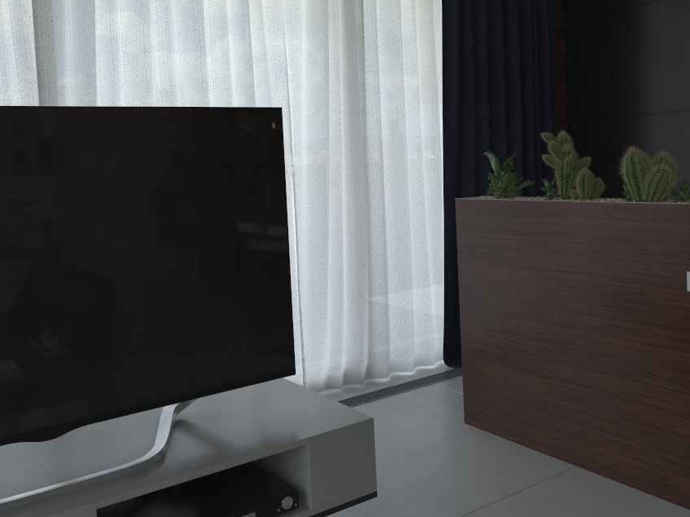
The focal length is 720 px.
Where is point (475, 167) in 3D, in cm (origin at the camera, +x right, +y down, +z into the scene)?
(72, -50, 396)

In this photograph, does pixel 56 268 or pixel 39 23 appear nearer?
pixel 56 268

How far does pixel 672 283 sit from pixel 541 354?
0.62m

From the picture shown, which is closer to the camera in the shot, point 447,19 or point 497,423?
point 497,423

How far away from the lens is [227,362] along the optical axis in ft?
5.97

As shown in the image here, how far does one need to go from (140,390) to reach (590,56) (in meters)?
3.42

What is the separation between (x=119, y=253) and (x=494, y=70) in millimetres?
2949

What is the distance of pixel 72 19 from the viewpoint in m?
2.80

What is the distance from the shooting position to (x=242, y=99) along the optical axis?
3.22m

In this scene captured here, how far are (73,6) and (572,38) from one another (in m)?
2.84

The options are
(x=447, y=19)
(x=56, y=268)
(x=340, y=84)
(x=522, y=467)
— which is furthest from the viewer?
(x=447, y=19)

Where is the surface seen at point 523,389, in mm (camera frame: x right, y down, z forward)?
(691, 505, 2847)

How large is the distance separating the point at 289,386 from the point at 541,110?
287 centimetres

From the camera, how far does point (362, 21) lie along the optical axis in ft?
11.5

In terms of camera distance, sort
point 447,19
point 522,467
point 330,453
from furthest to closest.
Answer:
point 447,19
point 522,467
point 330,453

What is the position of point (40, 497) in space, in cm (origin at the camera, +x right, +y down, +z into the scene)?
(-60, 47, 148)

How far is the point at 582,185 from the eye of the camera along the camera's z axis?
2.54 meters

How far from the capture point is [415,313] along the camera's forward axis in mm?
3942

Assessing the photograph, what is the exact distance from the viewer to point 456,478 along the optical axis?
8.64 ft

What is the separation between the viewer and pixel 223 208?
177cm

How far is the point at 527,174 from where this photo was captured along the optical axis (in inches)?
167

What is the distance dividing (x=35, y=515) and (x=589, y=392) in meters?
1.86
